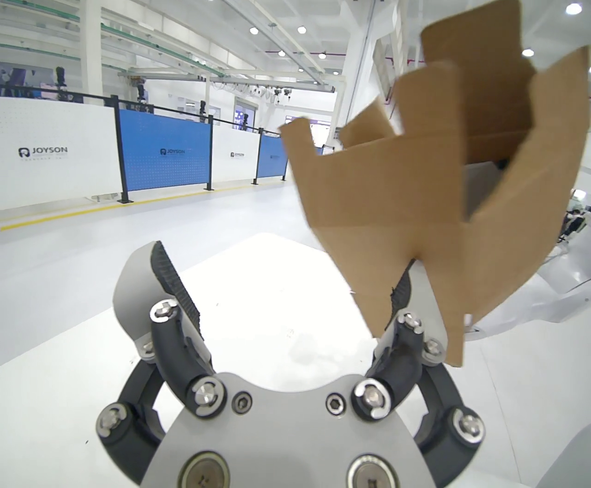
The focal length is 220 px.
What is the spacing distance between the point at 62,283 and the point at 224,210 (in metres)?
1.973

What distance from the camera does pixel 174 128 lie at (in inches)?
112.56

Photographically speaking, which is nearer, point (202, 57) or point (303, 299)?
point (303, 299)

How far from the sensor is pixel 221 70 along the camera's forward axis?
5880 mm

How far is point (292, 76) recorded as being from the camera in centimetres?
620.3

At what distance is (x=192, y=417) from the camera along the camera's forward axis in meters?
0.057

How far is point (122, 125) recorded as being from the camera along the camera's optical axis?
2324mm

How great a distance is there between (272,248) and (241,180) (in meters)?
4.353

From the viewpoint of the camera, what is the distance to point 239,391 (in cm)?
6.4

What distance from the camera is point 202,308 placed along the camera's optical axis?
45.2cm

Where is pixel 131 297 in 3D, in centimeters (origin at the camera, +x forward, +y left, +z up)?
(8.2, 5.9, -1.8)

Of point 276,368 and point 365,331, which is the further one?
point 365,331

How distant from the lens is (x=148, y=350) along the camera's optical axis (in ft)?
0.261

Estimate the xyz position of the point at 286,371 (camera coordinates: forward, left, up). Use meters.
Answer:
(0.362, 0.001, -0.201)

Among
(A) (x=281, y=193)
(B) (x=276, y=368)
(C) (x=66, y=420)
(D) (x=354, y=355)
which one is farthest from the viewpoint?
(A) (x=281, y=193)

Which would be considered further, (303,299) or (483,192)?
(303,299)

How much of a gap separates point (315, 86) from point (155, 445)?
7934mm

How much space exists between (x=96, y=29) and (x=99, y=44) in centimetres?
12.4

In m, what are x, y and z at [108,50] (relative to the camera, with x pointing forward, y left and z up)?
(4.419, 3.960, 4.417)

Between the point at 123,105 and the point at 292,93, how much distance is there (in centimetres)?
448.9

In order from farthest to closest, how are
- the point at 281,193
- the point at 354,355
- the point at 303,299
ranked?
the point at 281,193 → the point at 303,299 → the point at 354,355

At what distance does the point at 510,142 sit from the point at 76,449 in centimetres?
45.8

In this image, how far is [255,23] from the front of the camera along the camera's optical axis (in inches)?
165.81
